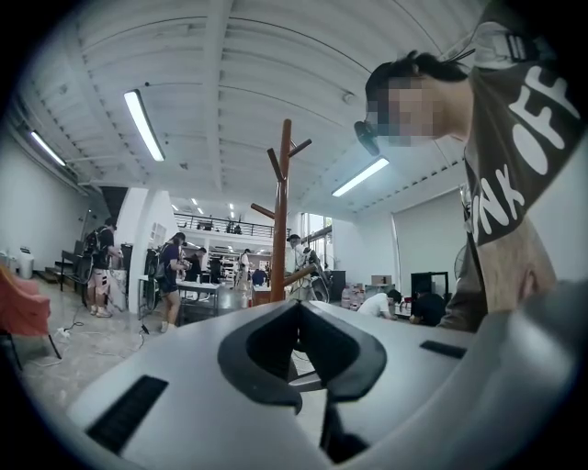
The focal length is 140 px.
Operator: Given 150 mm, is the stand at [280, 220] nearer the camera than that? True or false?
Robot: False
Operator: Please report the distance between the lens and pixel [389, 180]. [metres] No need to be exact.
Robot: 2.52 m, roughly.
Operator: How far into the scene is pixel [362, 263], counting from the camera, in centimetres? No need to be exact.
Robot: Looks like 384 cm.
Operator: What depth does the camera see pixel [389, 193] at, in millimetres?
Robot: About 2991 mm from the camera.
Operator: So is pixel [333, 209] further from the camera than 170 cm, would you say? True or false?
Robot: True
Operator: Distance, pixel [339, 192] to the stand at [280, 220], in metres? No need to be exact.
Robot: That's roughly 2.44 m.
